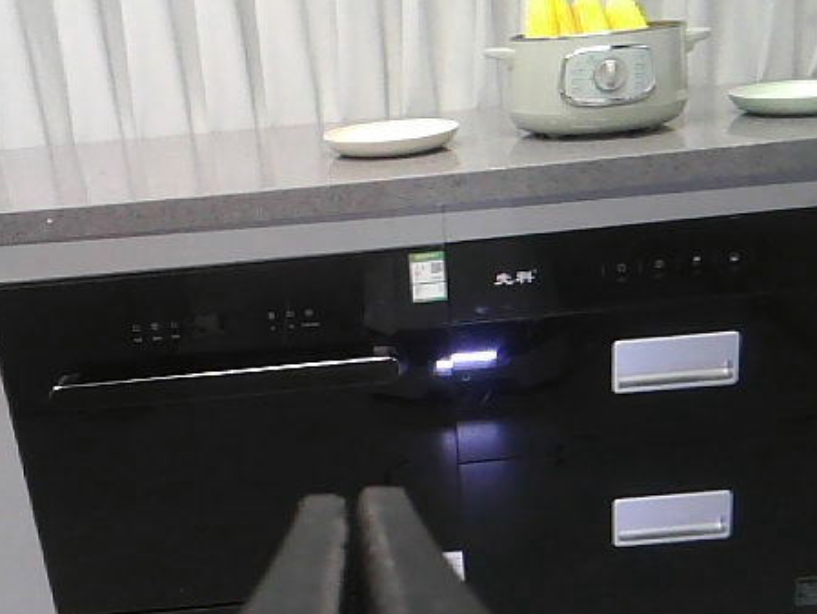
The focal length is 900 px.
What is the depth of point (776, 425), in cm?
122.4
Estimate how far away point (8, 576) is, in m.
1.279
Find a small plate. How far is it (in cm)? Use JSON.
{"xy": [359, 144], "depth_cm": 121.2}
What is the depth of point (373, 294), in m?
1.151
